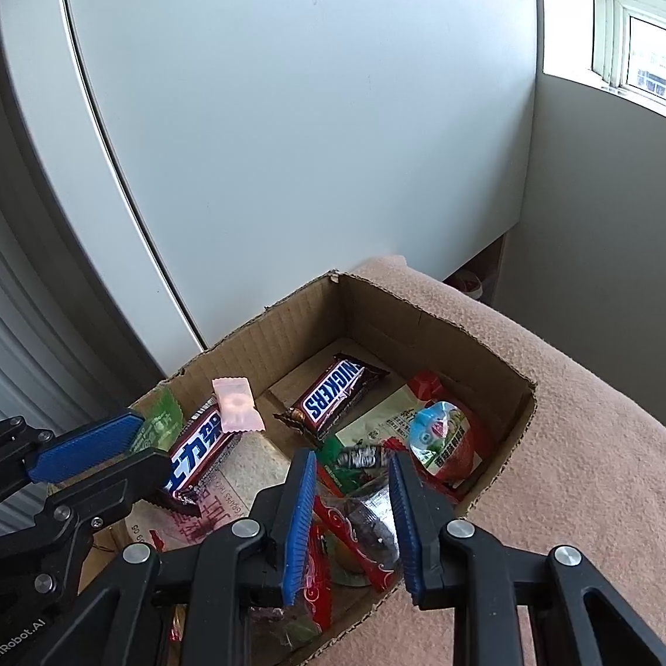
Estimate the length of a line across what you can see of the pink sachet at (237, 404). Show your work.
True size ≈ 2.0 cm
Edges: (219, 409), (254, 401)
Size in pixels = sqrt((254 - 219)^2 + (409 - 401)^2) = 36 px
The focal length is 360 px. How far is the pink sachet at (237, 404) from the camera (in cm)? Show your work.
Distance from the camera = focal length * true size / size in pixels = 360 * 2.0 / 36 = 20.0 cm
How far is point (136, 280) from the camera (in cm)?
20.3
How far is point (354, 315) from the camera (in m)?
0.267
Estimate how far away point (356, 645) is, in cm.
15.1
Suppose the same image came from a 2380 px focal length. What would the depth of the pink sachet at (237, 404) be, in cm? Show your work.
Distance from the camera = focal length * true size / size in pixels = 2380 * 2.0 / 36 = 132.2 cm
